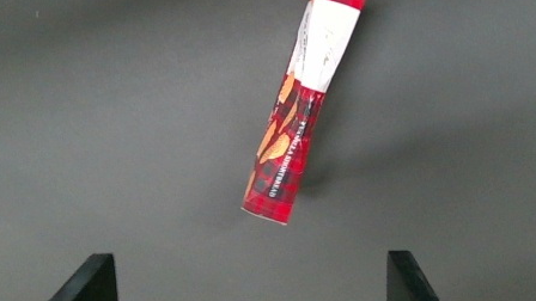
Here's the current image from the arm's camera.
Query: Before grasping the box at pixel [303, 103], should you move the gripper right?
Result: Yes
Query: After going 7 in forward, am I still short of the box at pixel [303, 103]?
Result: Yes
